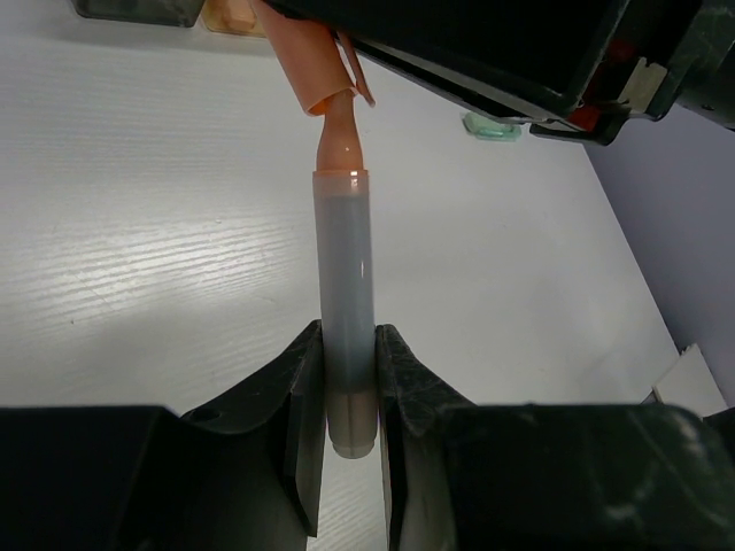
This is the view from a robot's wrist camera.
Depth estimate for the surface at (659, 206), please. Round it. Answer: 26in
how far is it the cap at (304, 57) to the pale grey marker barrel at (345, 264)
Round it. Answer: 2in
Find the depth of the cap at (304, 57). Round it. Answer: 4in
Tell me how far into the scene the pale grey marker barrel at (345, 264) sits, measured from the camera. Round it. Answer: 4in
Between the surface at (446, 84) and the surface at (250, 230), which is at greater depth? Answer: The surface at (250, 230)
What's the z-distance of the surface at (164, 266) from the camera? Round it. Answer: 10in
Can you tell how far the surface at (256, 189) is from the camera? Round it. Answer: 12in
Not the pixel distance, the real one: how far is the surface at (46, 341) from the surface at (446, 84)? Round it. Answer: 8in
